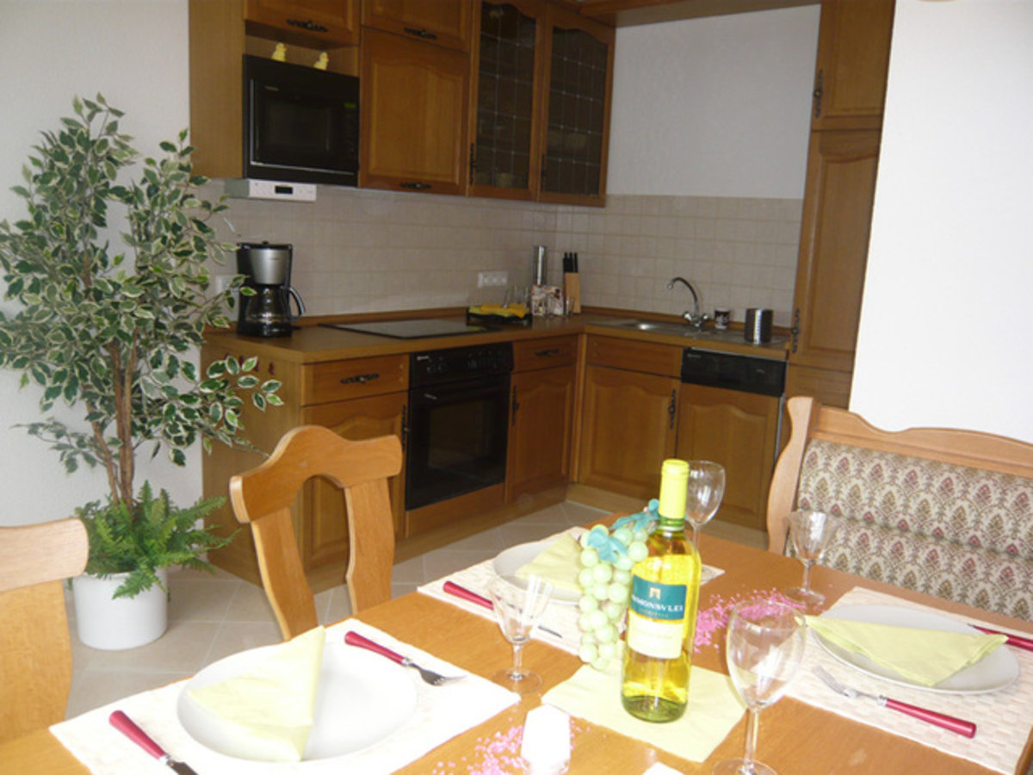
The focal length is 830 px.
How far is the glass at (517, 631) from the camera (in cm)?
99.0
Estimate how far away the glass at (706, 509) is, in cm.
137.2
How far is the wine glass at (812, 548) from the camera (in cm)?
127.7
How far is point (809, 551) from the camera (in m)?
1.239
